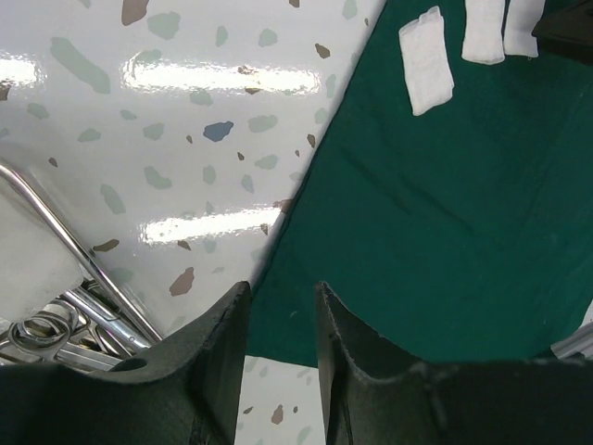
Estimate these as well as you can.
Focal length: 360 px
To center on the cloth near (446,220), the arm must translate right.
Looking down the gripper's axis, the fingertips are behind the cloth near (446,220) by 16 centimeters.
